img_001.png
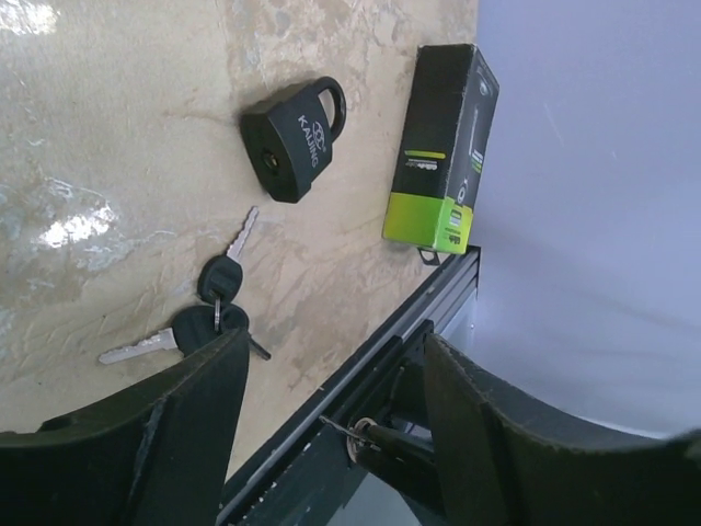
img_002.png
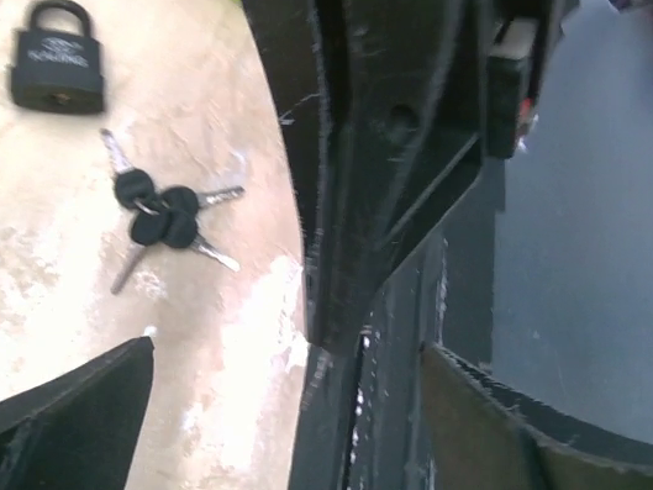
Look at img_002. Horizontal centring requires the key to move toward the right.
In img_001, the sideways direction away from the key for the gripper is right.
